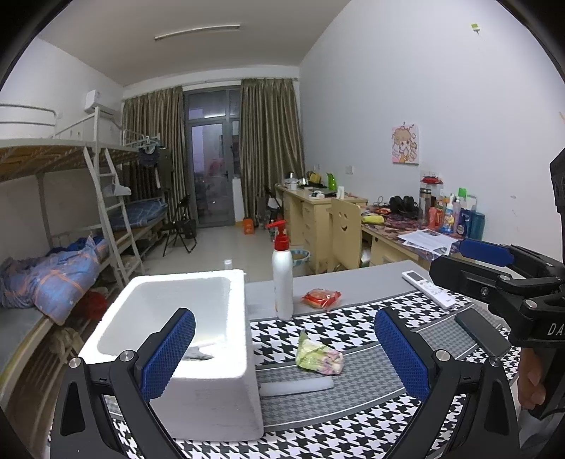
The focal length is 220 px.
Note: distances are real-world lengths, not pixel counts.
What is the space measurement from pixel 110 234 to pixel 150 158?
1472mm

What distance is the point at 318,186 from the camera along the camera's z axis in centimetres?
286.9

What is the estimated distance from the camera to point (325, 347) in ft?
1.01

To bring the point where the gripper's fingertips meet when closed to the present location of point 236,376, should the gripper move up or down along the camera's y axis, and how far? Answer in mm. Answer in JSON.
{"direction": "down", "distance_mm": 58}

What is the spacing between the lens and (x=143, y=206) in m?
2.87

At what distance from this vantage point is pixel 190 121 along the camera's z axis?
3.12 meters

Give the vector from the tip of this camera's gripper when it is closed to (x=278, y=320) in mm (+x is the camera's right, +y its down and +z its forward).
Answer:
(-12, 116, 296)

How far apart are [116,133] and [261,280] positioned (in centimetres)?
354.8

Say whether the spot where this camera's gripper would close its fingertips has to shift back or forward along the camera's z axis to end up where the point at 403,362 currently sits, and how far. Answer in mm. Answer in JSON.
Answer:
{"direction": "back", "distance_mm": 60}

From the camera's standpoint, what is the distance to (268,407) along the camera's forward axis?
23.9 centimetres

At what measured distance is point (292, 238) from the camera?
2808mm

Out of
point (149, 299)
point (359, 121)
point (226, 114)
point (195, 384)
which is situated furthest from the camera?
point (226, 114)

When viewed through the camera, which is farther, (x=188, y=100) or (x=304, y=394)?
(x=188, y=100)

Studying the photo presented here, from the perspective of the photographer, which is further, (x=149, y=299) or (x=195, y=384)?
(x=149, y=299)

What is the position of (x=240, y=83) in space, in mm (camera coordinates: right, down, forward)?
(-780, -2851, 2980)

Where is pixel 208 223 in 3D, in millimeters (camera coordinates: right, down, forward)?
(-1389, -407, 3810)

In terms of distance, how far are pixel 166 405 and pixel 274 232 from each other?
299.6 centimetres

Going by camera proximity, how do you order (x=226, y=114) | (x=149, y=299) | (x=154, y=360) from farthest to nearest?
(x=226, y=114) → (x=149, y=299) → (x=154, y=360)

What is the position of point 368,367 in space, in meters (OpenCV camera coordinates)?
(0.137, 0.197, 0.295)

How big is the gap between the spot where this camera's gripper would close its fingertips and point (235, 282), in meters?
0.14

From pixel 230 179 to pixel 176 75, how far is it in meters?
2.35

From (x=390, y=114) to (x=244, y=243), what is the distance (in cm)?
239.5

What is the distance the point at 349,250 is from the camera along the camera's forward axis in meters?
1.25

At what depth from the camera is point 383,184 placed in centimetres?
165.1

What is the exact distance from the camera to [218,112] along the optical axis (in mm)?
3189

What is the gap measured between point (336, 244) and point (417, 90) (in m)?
1.26

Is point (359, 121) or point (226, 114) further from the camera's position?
point (226, 114)
